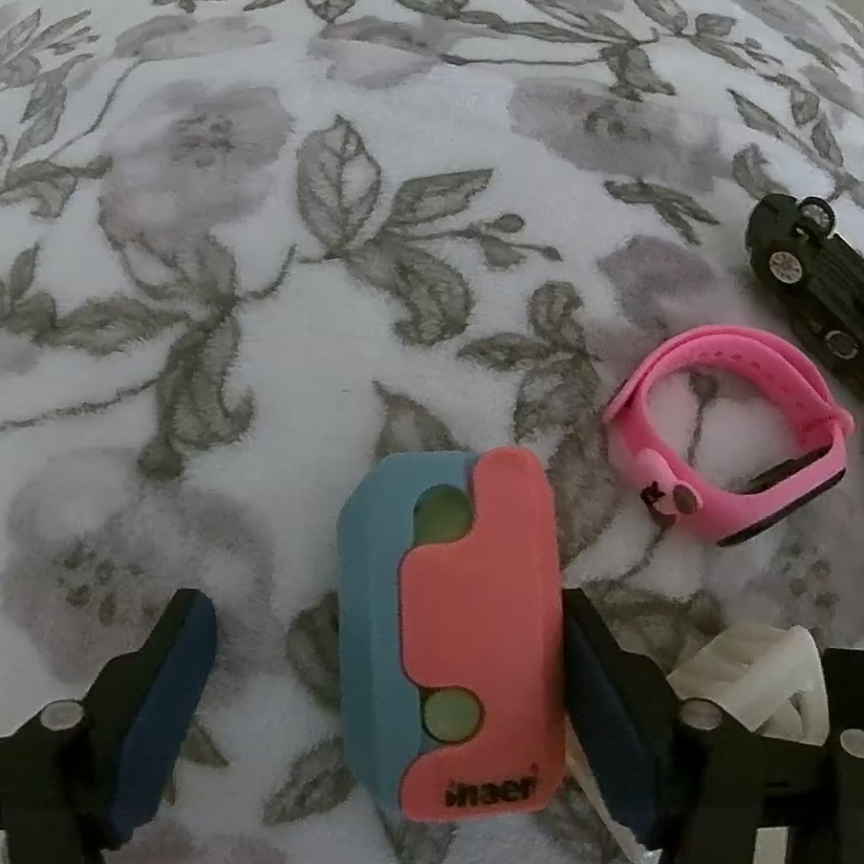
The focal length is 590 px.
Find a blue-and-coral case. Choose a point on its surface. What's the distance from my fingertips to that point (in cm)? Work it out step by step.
Where the fingertips would meet: at (374, 601), depth ≈ 13.1 cm
Blue-and-coral case: at (455, 643), depth ≈ 10.0 cm
Ahead = object depth - fingertip depth = 10.0 - 13.1 = -3.1 cm
Right of the fingertips ≈ 1.4 cm
Down from the fingertips ≈ 0.0 cm
Distance = sqrt(ahead^2 + right^2 + down^2) = sqrt((-3.1)^2 + 1.4^2 + 0.0^2) = 3.4 cm
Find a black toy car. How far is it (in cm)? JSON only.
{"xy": [842, 304], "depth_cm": 11.7}
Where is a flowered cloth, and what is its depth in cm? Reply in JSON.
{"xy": [206, 194], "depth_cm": 15.4}
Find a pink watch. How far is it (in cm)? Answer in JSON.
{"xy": [727, 442], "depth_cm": 13.1}
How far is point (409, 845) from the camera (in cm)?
10.6
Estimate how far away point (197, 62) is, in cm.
17.4
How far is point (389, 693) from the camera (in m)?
0.10
